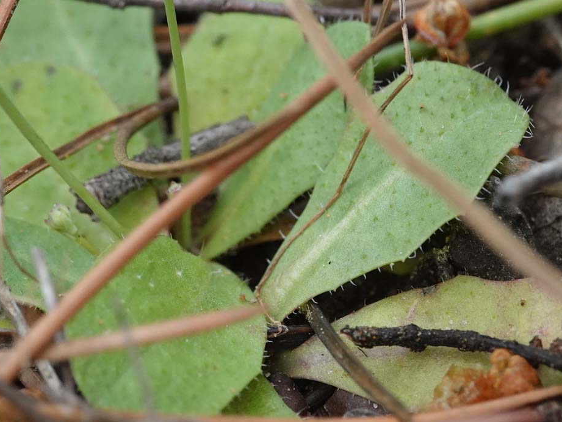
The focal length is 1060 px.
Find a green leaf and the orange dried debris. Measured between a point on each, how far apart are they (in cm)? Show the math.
Green leaf: at (389, 189), depth ~ 7.6 cm
Orange dried debris: at (486, 381), depth ~ 6.7 cm
Gap in the image plane ~ 1.3 cm
Depth gap = 7.6 - 6.7 = 0.9 cm
Straight-line distance = sqrt(gap in the image plane**2 + depth gap**2) = sqrt(1.3**2 + 0.9**2) = 1.6 cm
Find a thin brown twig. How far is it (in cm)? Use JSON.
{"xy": [247, 5], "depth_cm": 8.9}
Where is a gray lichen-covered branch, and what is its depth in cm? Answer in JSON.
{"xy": [162, 154], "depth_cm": 8.4}
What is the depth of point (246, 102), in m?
0.091
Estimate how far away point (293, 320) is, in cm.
7.7
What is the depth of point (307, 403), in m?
0.073
